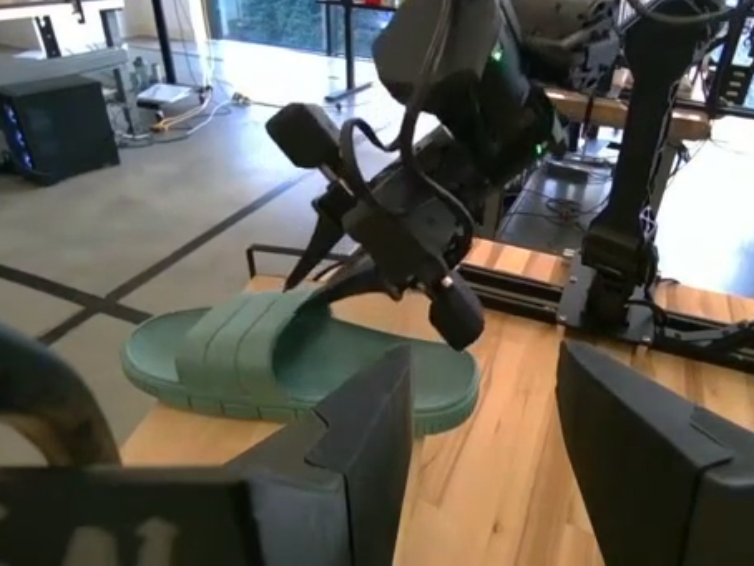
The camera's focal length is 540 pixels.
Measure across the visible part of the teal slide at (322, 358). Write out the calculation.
Physical size ≈ 26.6 cm
Edges: (128, 341), (477, 372)
Size in the image = √((477 - 128)² + (372 - 341)²) = 350 px
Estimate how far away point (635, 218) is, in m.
0.63
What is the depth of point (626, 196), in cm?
62.3
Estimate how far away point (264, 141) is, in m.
3.83
